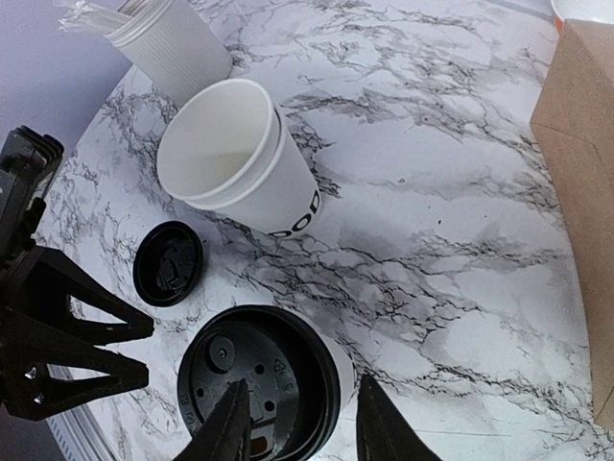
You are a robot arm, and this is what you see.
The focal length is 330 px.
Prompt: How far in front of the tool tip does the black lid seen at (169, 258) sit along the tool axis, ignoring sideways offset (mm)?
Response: Roughly 225 mm.

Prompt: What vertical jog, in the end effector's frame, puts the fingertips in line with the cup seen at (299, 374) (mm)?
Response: Down 24 mm.

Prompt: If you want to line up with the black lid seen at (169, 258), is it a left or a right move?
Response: Left!

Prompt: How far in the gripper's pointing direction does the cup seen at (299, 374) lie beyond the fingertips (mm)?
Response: 28 mm.

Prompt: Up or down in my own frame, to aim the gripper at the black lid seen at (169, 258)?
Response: Down.

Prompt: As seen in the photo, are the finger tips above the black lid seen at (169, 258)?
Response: No.

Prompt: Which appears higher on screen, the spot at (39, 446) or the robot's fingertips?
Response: The robot's fingertips.

